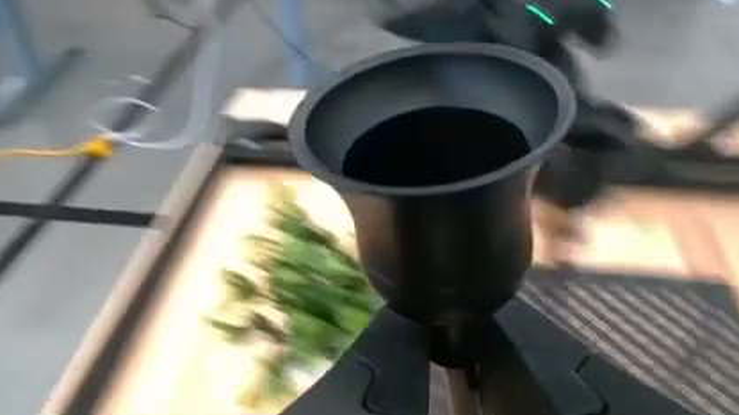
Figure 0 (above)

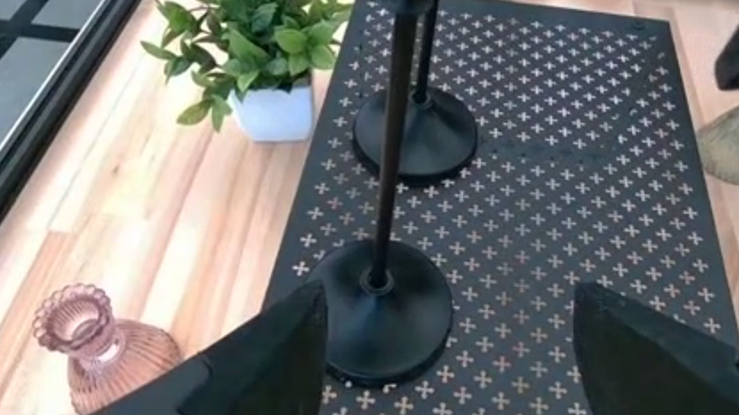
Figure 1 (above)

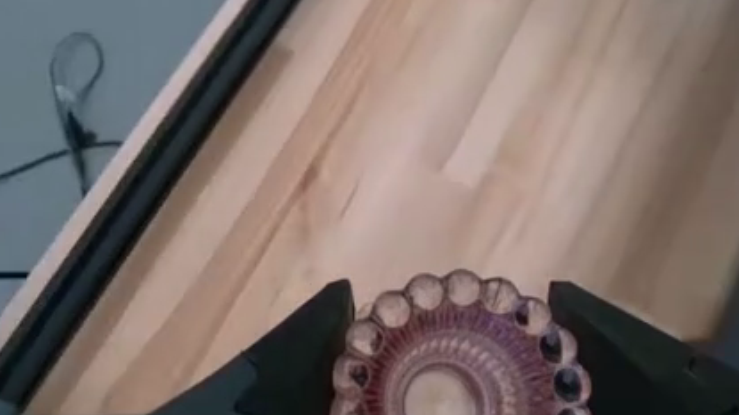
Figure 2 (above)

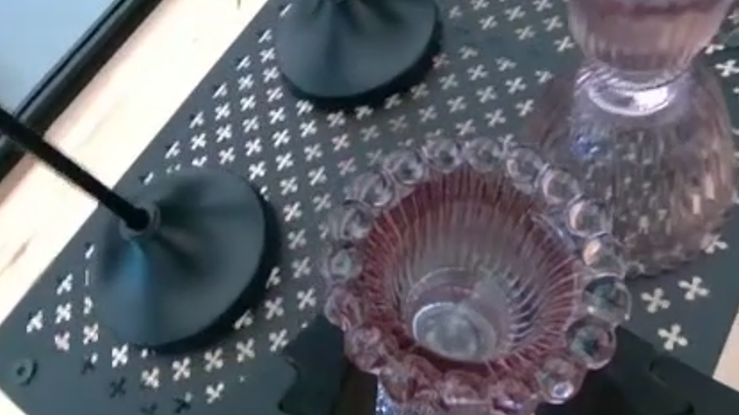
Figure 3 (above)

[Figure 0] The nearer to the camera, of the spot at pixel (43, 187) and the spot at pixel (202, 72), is the spot at pixel (43, 187).
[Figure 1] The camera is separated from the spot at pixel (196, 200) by 0.46 m.
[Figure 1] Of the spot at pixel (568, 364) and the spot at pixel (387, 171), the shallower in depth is the spot at pixel (387, 171).
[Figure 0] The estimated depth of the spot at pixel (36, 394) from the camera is 1.44 m.
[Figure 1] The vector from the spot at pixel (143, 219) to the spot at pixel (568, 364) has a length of 0.34 m.
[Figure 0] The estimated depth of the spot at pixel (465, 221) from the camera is 0.07 m.
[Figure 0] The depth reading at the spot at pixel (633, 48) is 2.87 m.
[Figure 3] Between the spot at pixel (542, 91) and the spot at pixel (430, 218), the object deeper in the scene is the spot at pixel (542, 91).
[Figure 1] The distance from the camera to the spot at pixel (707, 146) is 0.49 m.
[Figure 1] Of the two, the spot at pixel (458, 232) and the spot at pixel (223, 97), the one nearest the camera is the spot at pixel (458, 232).
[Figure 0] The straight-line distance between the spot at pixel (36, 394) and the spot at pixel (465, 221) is 1.65 m.
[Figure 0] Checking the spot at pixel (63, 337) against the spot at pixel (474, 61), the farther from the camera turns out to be the spot at pixel (63, 337).
